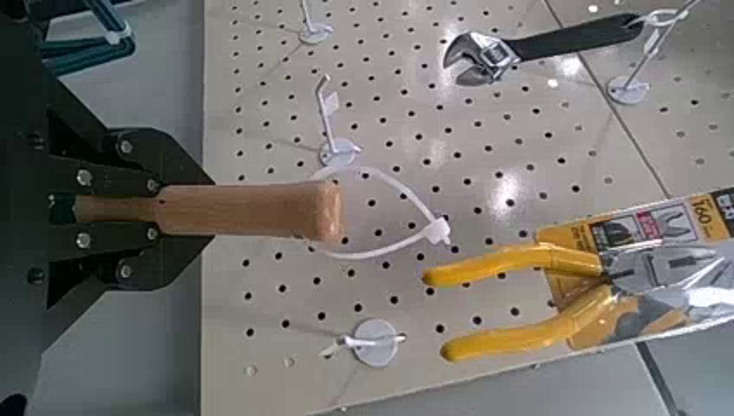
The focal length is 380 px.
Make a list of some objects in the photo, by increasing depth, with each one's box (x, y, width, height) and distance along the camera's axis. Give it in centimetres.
yellow handled pliers: [422, 243, 296, 118], 20.0 cm
black adjustable wrench: [443, 14, 201, 73], 27.2 cm
white zip tie: [104, 21, 29, 24], 27.5 cm
white pegboard hook: [319, 319, 88, 48], 27.6 cm
white pegboard hook: [608, 0, 93, 106], 35.4 cm
white pegboard hook: [299, 0, 33, 45], 43.3 cm

